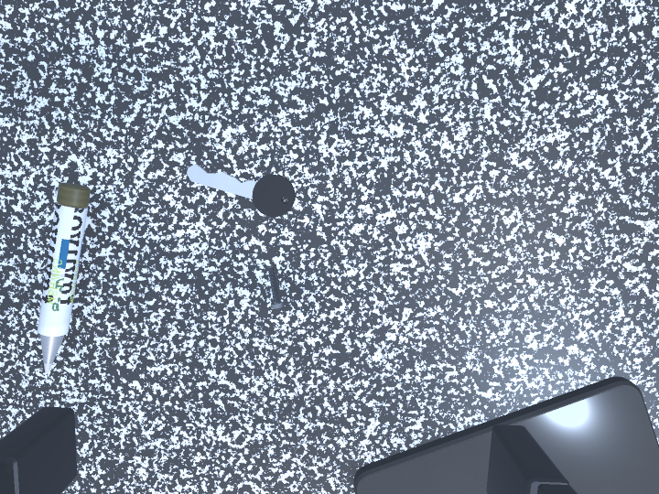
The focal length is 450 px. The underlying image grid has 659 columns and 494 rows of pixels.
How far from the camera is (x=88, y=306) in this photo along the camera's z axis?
0.751ft

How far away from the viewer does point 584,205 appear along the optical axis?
21.5cm

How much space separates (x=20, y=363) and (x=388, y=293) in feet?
0.64

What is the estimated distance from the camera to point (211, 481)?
242mm

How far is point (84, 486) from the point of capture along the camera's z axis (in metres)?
0.24

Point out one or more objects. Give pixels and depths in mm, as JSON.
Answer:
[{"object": "key", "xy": [258, 190], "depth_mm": 214}, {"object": "phone", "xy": [567, 427], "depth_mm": 223}, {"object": "bolt", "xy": [274, 289], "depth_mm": 221}, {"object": "marker", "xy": [62, 267], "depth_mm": 213}]

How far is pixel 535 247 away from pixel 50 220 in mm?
240

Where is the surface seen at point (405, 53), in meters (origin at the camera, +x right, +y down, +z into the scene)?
(0.035, -0.090, 0.207)

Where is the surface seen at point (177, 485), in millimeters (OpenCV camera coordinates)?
(-83, 129, 243)

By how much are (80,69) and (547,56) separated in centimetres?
21.9

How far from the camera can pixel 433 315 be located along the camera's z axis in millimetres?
225

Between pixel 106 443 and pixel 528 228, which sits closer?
pixel 528 228

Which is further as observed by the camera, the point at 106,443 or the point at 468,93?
the point at 106,443

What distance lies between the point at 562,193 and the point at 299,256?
0.428 ft

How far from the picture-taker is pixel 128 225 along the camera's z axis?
0.22 metres

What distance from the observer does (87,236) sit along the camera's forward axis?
22.3cm

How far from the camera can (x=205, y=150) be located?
21.6cm
